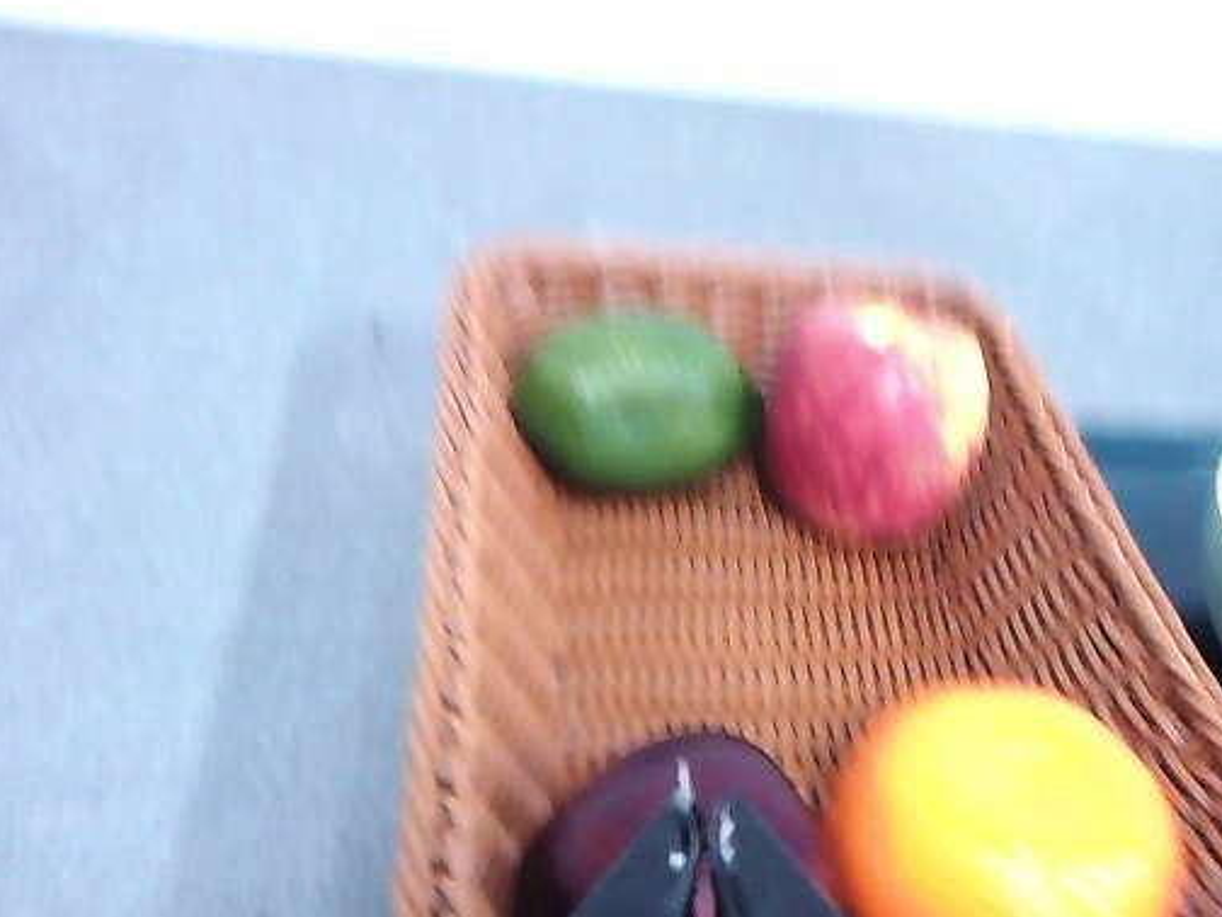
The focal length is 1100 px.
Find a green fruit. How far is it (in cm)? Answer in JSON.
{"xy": [631, 399], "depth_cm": 34.3}
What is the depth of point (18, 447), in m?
0.372
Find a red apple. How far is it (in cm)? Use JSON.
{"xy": [881, 391], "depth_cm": 33.2}
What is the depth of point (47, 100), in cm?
55.2
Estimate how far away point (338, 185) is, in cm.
53.3
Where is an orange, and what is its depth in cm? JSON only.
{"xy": [1004, 840], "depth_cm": 23.1}
